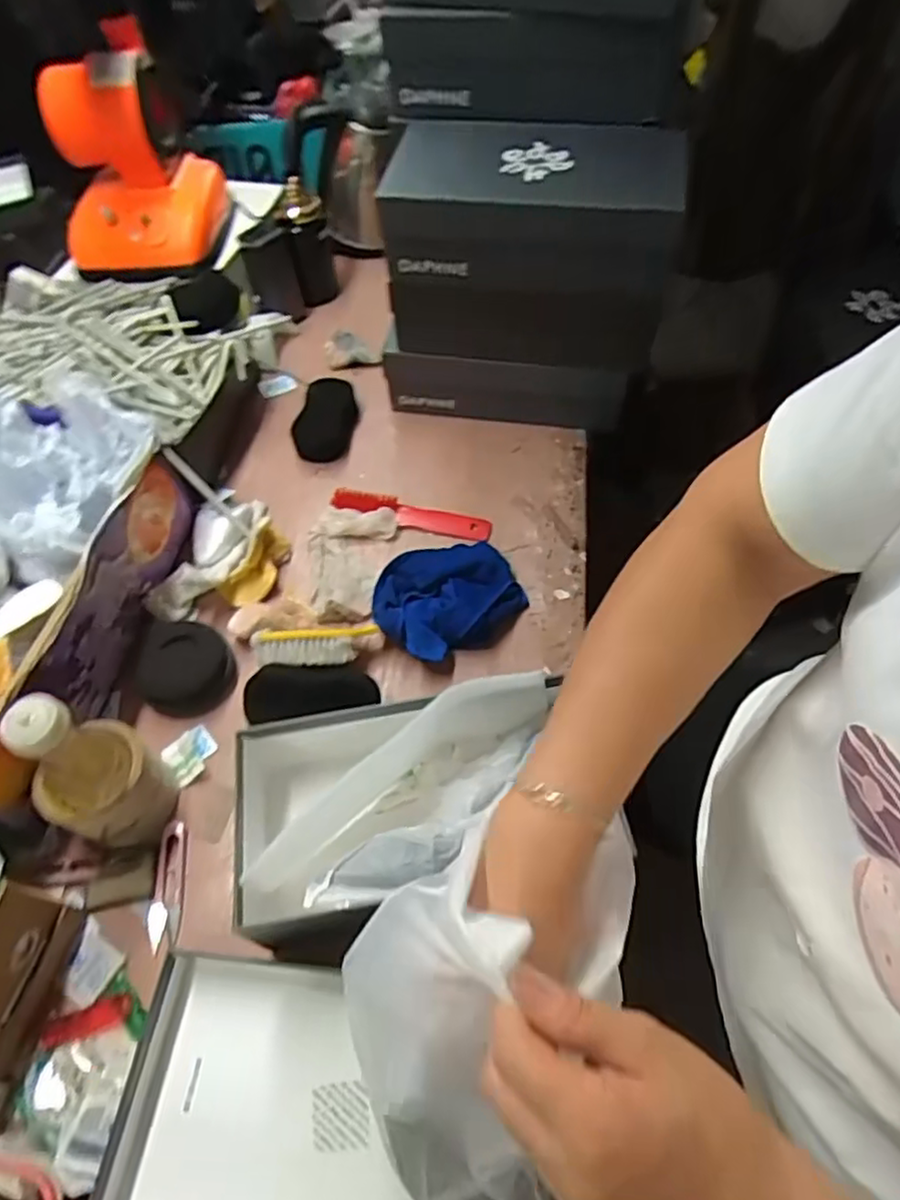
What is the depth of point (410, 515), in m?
0.799
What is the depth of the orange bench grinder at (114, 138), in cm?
87.3
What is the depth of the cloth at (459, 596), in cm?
73.2
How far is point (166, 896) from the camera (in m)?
0.589
